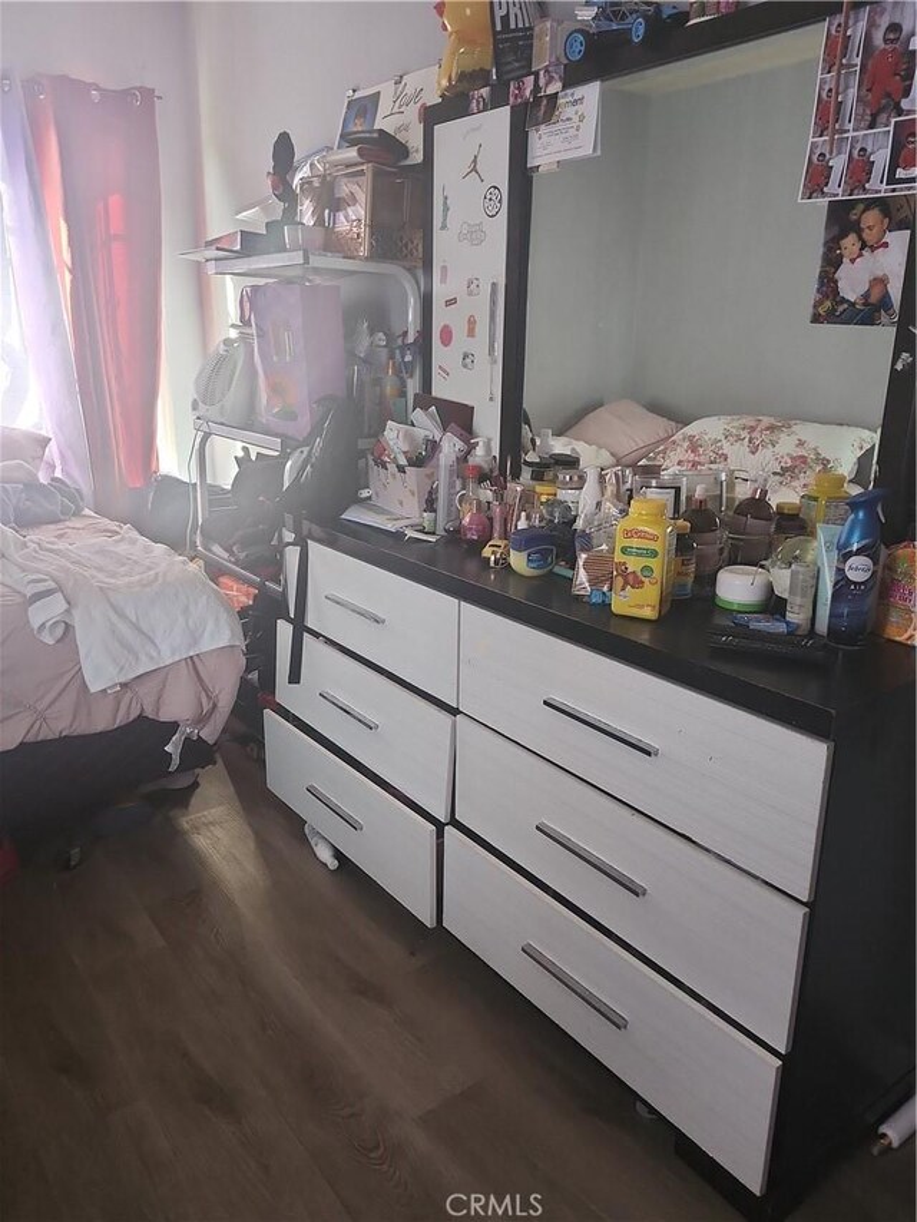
Give me the range from the camera to the small container at x=684, y=560. Tell me briefly.
Close to 1.93 m.
Which sits closer to the camera, the purple storage bin or the yellow bottle at x=644, y=560, in this frame? Tell me briefly.
That's the yellow bottle.
Find the depth of the cleaning spray bottle at x=857, y=570. Tell me briefly.
I'd estimate 1.72 m.
Determine whether the spot at pixel x=79, y=287 or the spot at pixel x=219, y=921 is closer to the camera. Tell me briefly.
It's the spot at pixel x=219, y=921.
Which is farther from the spot the photo was taken from, the spot at pixel x=698, y=260 or the spot at pixel x=513, y=413? Tell me briefly.
It's the spot at pixel x=513, y=413.
Using depth, how far is the yellow bottle at x=644, y=560 from the cleaning spray bottle at x=857, y=570? Tell me briefly.
I'd say 0.31 m.
How much is the distance from the small container at x=684, y=560 to the purple storage bin at x=297, y=353? Tell me briefly.
Roughly 1.19 m in a straight line.
